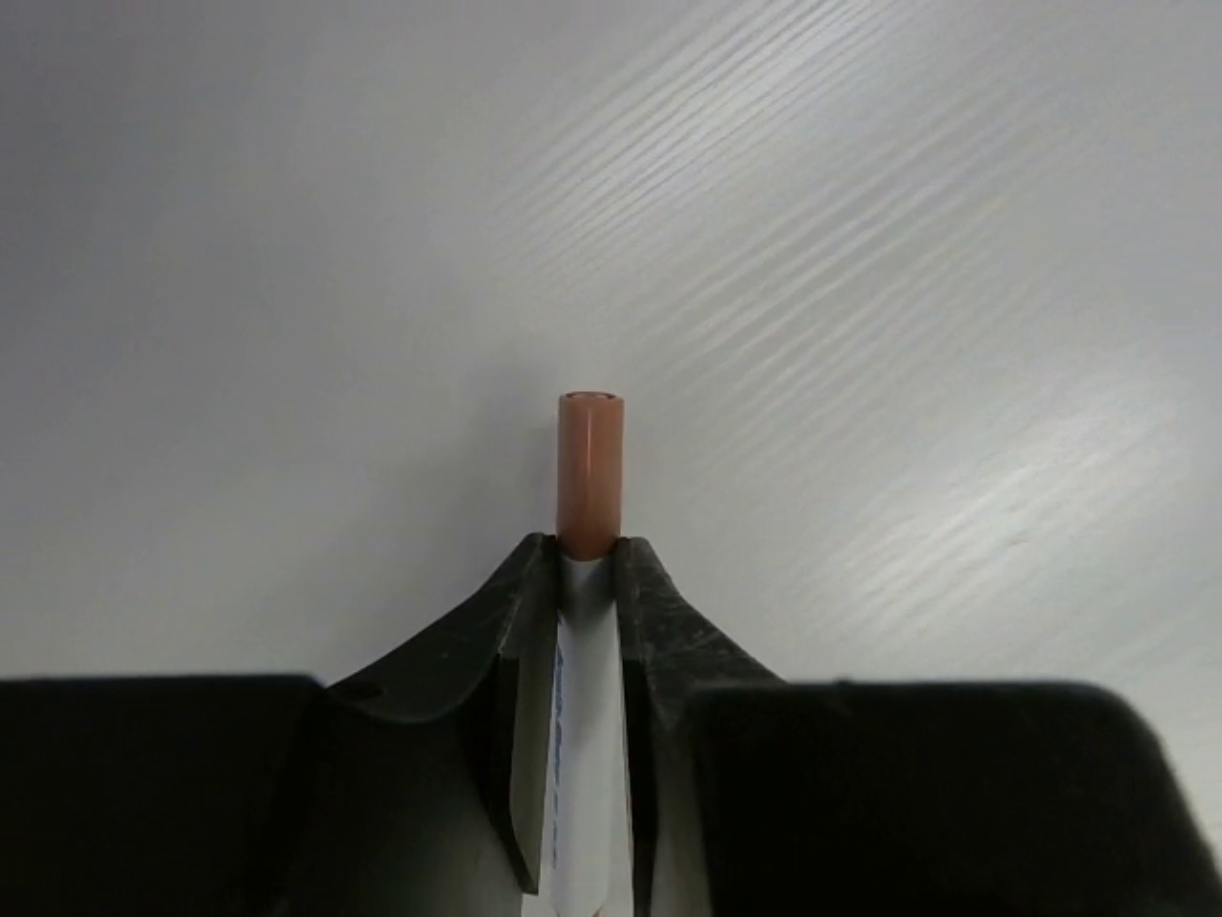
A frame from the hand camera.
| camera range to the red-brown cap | 5 in. |
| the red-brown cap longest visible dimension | 1 in. |
